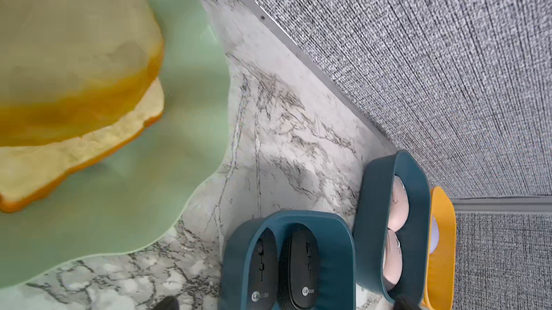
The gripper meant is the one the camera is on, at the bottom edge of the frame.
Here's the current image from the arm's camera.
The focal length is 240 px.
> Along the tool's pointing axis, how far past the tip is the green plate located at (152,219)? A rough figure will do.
The green plate located at (152,219): 8 cm.
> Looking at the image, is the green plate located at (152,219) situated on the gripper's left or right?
Looks like left.
